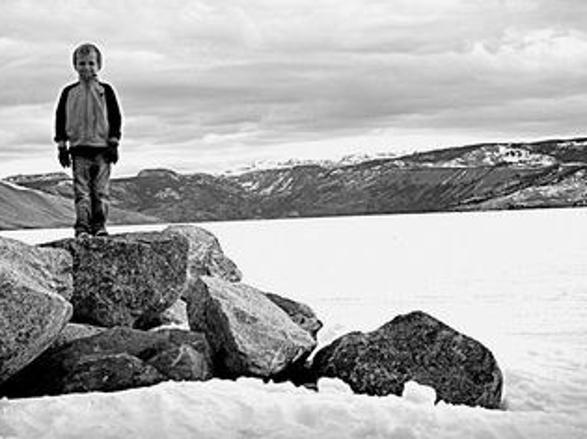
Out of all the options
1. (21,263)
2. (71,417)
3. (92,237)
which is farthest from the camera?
(92,237)

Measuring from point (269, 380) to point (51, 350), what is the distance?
2.78m

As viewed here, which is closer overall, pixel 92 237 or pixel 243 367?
pixel 243 367

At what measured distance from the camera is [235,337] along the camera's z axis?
1039cm

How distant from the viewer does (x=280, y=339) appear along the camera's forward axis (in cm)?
1082

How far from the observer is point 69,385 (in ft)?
30.6

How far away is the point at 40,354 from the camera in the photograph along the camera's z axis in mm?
9717

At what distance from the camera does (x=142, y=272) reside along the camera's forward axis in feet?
41.2

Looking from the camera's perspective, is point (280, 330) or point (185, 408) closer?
point (185, 408)

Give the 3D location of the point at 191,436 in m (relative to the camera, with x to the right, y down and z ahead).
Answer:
(-0.96, 2.02, 7.70)

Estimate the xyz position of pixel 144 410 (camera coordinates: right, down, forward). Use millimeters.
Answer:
(-1508, 1922, 8298)

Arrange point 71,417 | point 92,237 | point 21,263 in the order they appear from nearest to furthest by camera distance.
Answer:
point 71,417 → point 21,263 → point 92,237

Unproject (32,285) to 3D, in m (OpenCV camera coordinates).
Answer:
(-3.06, 0.78, 9.48)

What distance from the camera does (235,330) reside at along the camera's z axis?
1046 centimetres

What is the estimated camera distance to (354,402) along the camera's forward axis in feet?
28.0

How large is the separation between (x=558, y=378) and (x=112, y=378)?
574cm

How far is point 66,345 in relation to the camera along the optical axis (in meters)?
10.3

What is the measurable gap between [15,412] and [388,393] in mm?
4217

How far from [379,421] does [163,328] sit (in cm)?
533

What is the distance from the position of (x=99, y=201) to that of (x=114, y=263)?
1.57 meters

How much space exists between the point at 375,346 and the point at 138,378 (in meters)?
2.90

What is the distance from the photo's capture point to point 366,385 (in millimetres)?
9925

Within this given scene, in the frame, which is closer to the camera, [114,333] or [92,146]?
[114,333]
